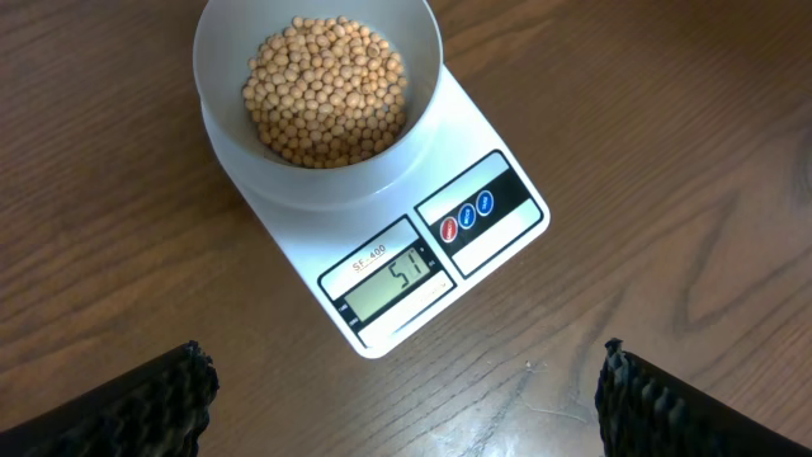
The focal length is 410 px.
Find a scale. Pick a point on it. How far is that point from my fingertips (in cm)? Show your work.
Where the fingertips would meet: at (404, 375), depth ≈ 9.5 cm
Scale: at (396, 227), depth ≈ 25.1 cm
Ahead = object depth − fingertip depth = 25.1 − 9.5 = 15.6 cm
Right of the fingertips ≈ -0.7 cm
Down from the fingertips ≈ -3.5 cm
Total distance = √(ahead² + right² + down²) = √(15.6² + (-0.7)² + (-3.5)²) = 16.0 cm
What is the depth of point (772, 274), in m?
0.289
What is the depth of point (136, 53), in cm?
27.5
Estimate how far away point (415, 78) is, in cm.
23.1
